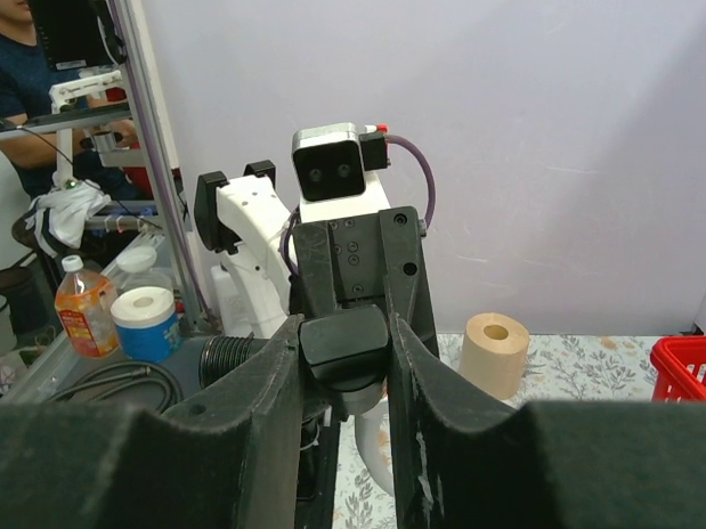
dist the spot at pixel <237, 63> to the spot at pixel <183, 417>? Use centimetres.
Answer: 76.3 cm
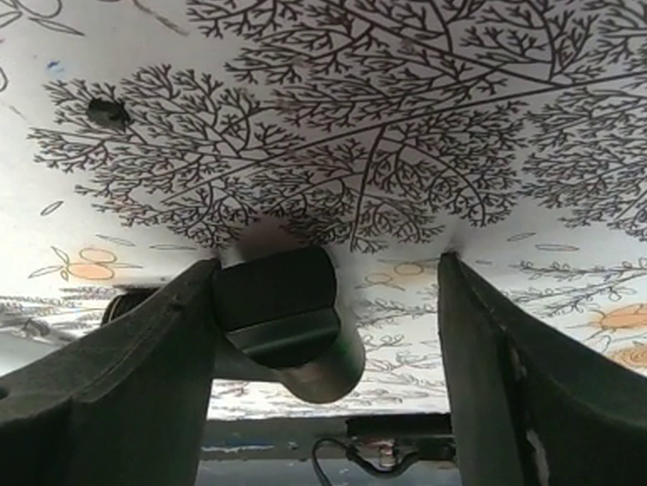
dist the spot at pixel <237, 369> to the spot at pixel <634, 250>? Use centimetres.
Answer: 9.3 cm
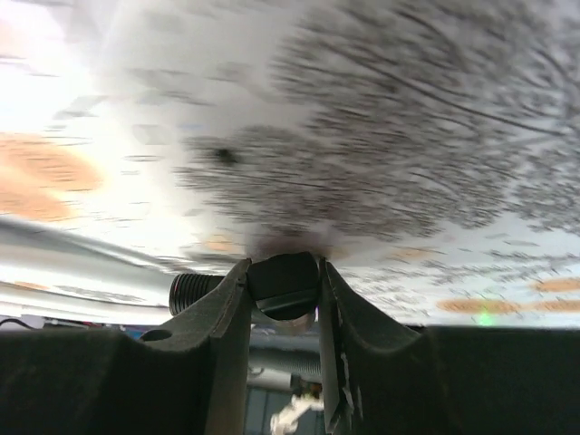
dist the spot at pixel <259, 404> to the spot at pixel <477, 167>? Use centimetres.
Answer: 299.7 cm
